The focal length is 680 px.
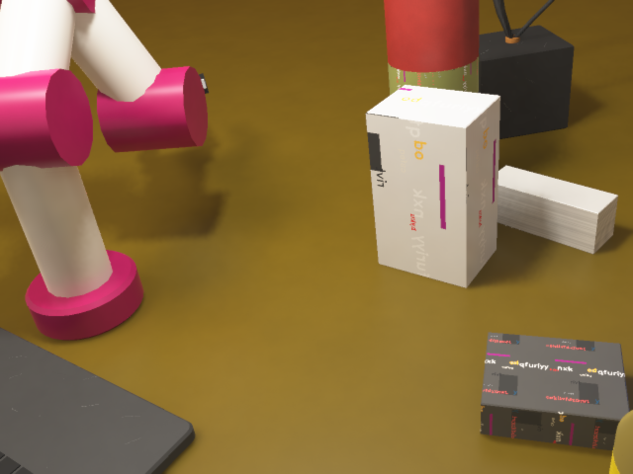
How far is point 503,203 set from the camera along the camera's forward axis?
2.191 feet

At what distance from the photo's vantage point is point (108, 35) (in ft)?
1.979

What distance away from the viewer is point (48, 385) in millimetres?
541

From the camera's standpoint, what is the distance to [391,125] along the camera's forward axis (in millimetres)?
558

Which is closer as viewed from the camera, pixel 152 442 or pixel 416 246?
pixel 152 442

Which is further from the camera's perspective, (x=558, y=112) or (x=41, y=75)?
(x=558, y=112)

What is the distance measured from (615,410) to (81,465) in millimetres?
356

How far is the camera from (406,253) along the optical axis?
62.1 centimetres

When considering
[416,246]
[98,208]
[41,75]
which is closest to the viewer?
[41,75]

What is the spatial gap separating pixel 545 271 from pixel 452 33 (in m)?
0.230

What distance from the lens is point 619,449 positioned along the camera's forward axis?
33.2 cm

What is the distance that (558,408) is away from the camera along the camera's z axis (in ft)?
1.432

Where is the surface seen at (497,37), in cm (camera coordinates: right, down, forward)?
(22.6, -25.1, 85.0)

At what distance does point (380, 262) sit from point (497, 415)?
22.6 centimetres

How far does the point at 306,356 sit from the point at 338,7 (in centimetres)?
112.6

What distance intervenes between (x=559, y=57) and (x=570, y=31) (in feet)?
1.398

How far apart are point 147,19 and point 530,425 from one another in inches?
56.93

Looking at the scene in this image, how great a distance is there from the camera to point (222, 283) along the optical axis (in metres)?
0.652

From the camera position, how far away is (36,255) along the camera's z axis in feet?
1.928

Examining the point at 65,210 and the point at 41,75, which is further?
the point at 65,210

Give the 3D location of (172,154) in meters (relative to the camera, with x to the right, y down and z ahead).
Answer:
(-0.196, -0.113, 0.927)

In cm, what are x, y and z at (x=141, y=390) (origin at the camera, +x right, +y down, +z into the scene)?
(-13.9, 12.2, 54.0)

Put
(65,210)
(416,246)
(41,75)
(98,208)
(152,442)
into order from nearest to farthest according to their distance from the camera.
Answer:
(152,442)
(41,75)
(65,210)
(416,246)
(98,208)
